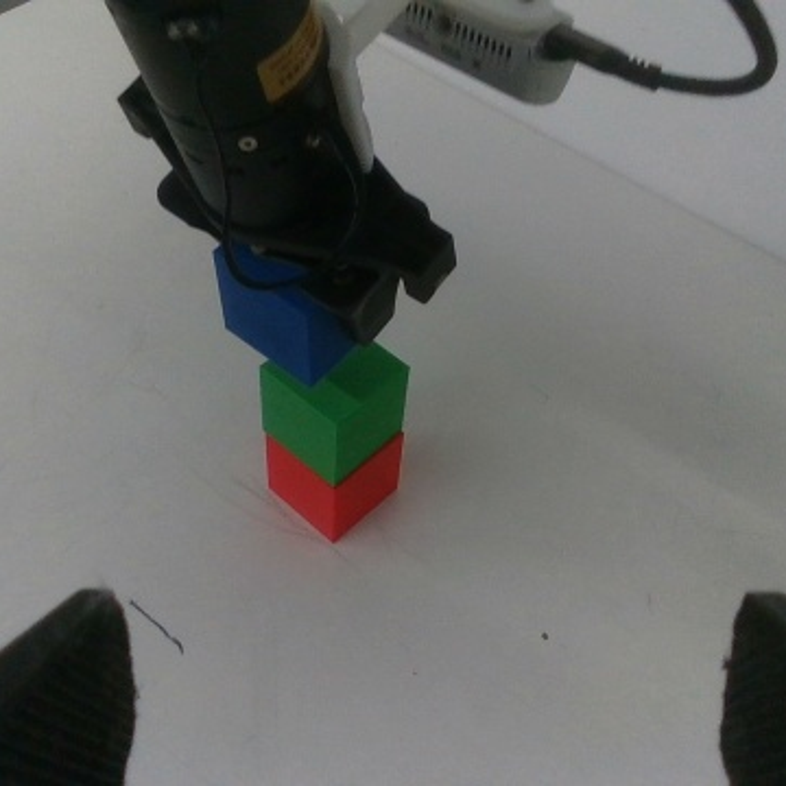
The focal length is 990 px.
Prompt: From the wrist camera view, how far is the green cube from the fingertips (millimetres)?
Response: 321 millimetres.

